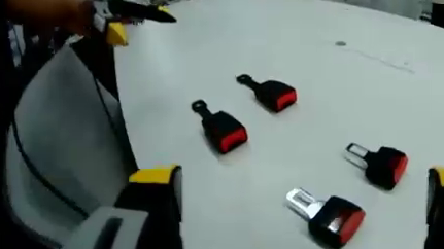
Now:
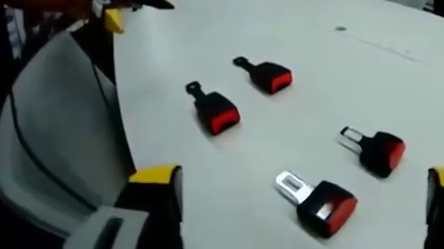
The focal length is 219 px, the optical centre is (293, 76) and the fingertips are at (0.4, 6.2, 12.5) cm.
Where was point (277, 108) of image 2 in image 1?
[283, 126]
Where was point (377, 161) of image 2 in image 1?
[382, 174]
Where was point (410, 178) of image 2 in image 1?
[413, 190]
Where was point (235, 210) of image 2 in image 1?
[247, 227]
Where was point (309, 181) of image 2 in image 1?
[319, 197]
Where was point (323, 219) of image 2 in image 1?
[334, 232]
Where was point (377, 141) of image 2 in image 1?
[381, 156]
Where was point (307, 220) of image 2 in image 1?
[319, 233]
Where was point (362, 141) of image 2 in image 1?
[367, 156]
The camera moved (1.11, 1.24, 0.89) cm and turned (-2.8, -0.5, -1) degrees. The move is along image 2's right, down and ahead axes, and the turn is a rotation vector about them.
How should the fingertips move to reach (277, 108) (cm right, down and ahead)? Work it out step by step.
In image 1: (283, 126)
Lens distortion: small
Without the rotation = (283, 126) rotated by (2.8, 0.5, 1) degrees = (284, 115)
Parallax in x = 284 - 277 = 7 px, too small to triangulate
Estimated depth ≈ 34.2 cm
Right of the camera = (x - centre x) * depth / focal length = (277 - 293) * 34.2 / 219 = -2.5 cm
Down from the camera = (y - centre y) * depth / focal length = (108 - 76) * 34.2 / 219 = 5.0 cm
Offset = (right, down, depth) - fingertips = (-2.5, 5.0, 34.2) - (0.4, 6.2, 12.5) = (-2.9, -1.2, 21.7) cm
Is that point where the fingertips would close? no
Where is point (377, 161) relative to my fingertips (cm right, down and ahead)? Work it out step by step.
In image 1: (382, 174)
Lens distortion: too large to triangulate
Estimated depth ≈ 22.8 cm
Right of the camera ≈ 9.8 cm
Down from the camera ≈ 9.9 cm
Offset = (right, down, depth) - fingertips = (9.8, 9.9, 22.8) - (0.4, 6.2, 12.5) = (9.4, 3.7, 10.3) cm
Is that point where the fingertips would close? no
